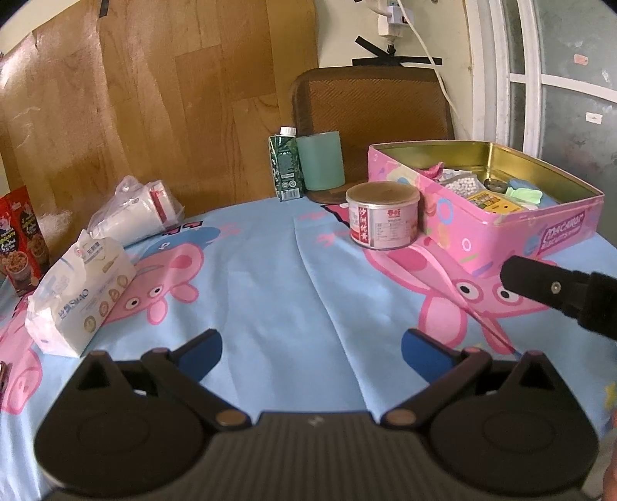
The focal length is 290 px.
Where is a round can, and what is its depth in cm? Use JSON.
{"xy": [382, 207], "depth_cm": 26.8}
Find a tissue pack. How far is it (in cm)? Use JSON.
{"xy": [80, 289], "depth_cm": 20.9}
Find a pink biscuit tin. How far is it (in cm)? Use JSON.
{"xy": [481, 239], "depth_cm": 21.9}
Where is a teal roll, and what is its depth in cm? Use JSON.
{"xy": [320, 152], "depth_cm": 45.2}
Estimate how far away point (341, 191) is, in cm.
45.8
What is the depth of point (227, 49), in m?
0.376
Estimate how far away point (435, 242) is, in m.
0.291
